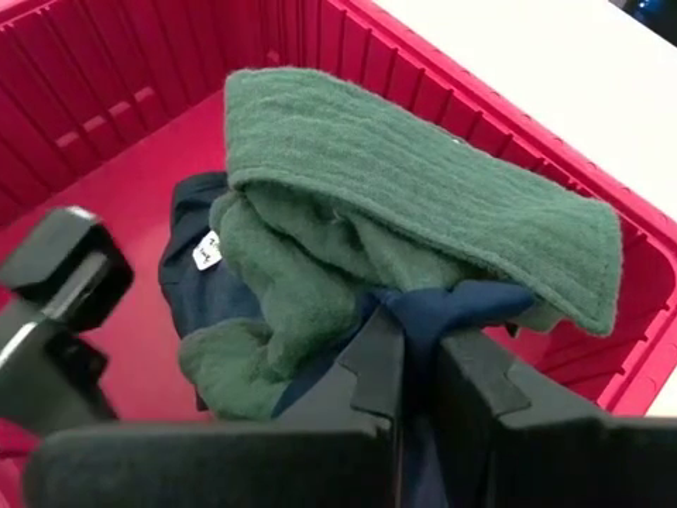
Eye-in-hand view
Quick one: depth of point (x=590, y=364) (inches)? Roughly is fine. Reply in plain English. Point (x=590, y=364) sits about 14 inches away.
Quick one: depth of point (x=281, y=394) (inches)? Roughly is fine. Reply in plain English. Point (x=281, y=394) sits about 6 inches away.
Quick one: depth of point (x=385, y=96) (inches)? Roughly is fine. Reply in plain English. Point (x=385, y=96) sits about 18 inches away.
